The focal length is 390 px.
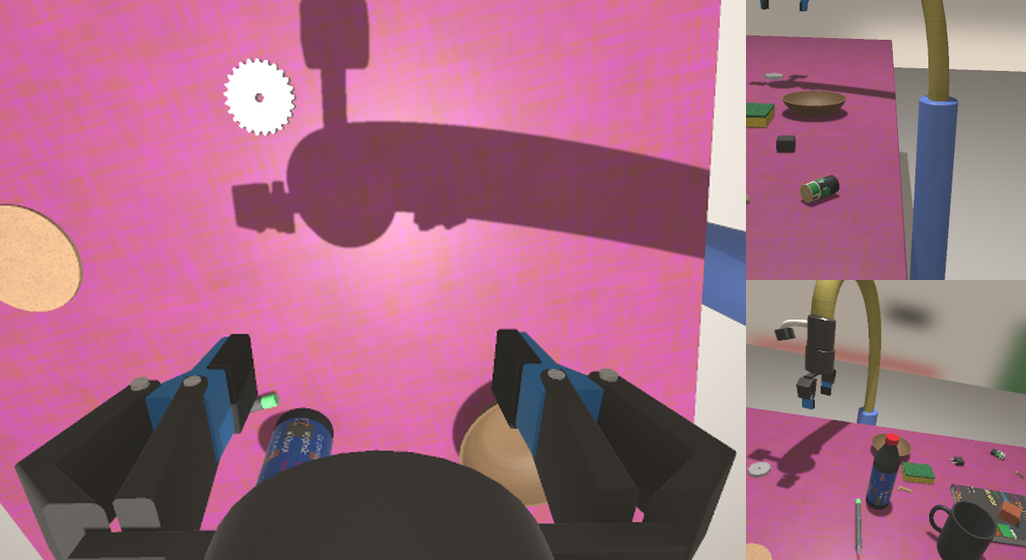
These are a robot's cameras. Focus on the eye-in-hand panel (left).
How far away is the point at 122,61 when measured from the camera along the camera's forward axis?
28.3 centimetres

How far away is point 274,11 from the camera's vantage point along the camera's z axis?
10.75 inches

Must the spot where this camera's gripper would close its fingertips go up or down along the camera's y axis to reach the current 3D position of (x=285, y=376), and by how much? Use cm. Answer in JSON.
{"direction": "down", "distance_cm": 6.2}

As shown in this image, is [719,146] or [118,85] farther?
[719,146]

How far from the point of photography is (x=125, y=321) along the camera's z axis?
1.165 ft

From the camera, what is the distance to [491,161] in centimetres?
30.9

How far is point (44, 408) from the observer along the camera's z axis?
0.39m

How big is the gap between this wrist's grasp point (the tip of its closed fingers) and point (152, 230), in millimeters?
270

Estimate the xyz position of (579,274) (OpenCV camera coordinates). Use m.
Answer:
(0.183, -0.005, 0.342)

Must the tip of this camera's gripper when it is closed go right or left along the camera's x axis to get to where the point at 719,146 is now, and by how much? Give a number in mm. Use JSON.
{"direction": "right", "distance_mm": 878}

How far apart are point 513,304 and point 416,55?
8.71 inches

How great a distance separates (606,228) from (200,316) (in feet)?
1.20

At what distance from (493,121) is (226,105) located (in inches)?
8.06

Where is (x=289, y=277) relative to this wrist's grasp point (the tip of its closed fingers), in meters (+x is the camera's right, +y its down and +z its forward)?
(-0.074, -0.033, 0.196)

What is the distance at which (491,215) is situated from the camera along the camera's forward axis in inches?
12.74

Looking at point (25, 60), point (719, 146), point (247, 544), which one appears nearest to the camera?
point (247, 544)

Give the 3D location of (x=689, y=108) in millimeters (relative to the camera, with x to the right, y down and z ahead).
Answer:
(243, -131, 297)

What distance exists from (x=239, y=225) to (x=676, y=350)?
1.380 ft

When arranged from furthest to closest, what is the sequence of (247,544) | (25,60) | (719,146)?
(719,146)
(25,60)
(247,544)

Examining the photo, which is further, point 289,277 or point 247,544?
point 289,277

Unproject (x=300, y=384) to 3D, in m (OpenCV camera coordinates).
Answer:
(-0.071, 0.102, 0.380)

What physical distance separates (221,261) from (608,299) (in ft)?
1.14

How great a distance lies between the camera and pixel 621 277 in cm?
34.4

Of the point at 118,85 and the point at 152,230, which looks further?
the point at 152,230

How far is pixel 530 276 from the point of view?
1.124 ft

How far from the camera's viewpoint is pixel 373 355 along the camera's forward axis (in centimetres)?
36.9

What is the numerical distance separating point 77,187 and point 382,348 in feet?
0.95
